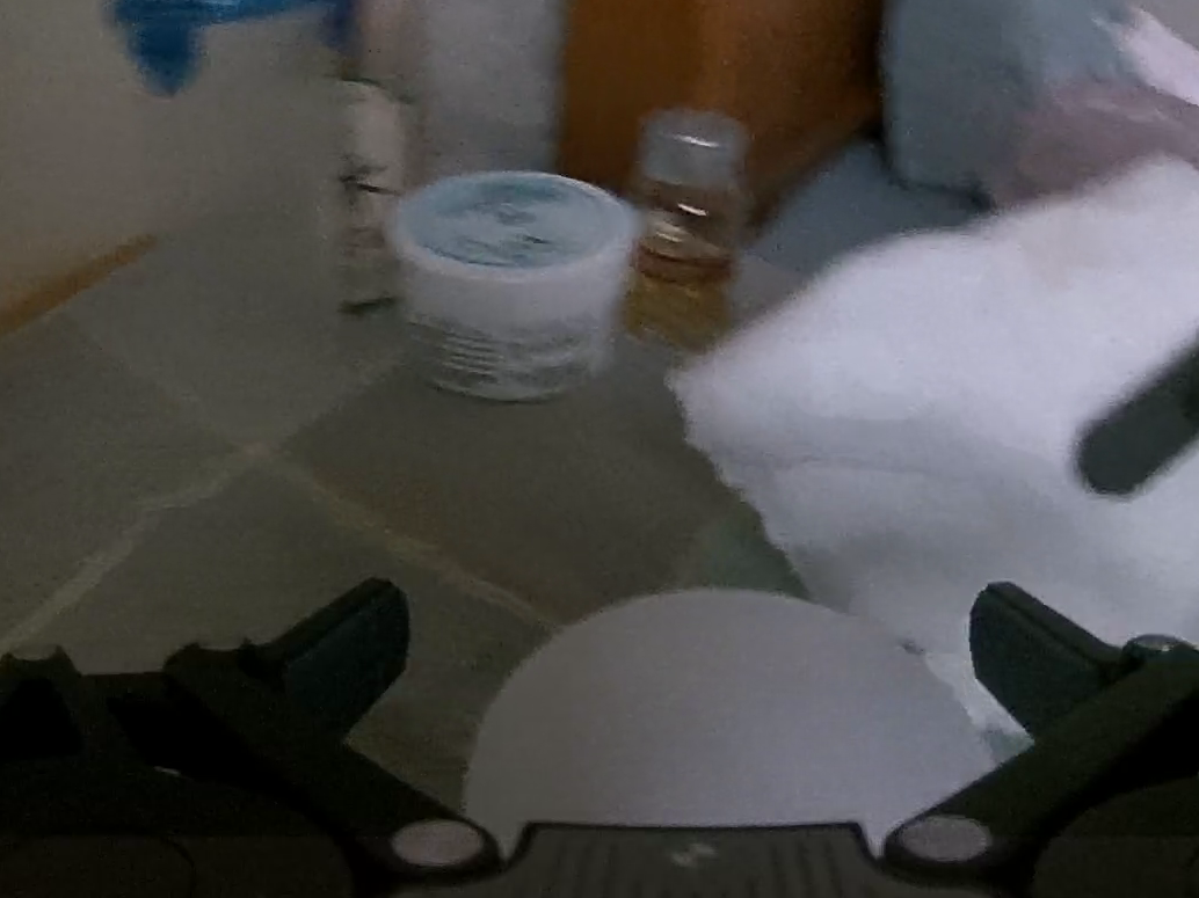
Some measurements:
Prompt: If a pan meant to centre the blue lid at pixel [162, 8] went the wrong way, which edge of the view would the blue lid drift toward, left or right?
Response: left

Prompt: After a vertical flip of this frame, where would the blue lid appear: left or right?
Response: left

